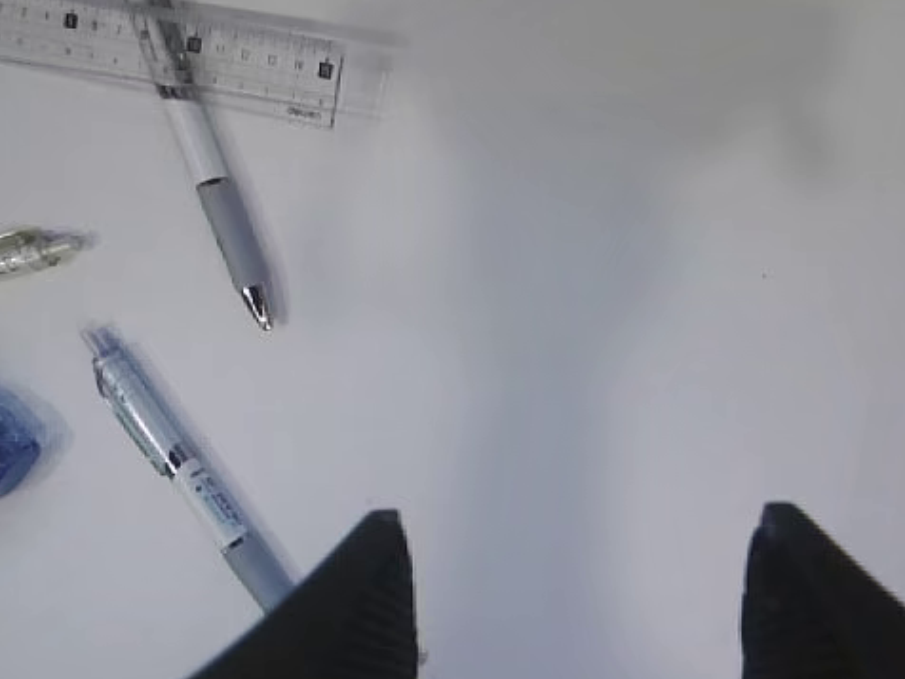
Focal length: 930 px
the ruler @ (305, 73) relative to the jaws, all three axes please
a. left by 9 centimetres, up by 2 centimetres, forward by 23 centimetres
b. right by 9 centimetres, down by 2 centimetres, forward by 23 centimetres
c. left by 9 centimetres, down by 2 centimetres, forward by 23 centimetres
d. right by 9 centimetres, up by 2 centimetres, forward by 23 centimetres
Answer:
a
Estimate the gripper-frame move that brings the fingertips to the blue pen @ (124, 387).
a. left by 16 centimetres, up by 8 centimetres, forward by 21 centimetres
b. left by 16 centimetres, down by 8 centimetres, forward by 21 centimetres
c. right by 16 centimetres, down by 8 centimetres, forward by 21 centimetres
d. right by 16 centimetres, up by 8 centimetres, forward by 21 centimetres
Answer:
b
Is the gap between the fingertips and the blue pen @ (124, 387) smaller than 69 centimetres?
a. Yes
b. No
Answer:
a
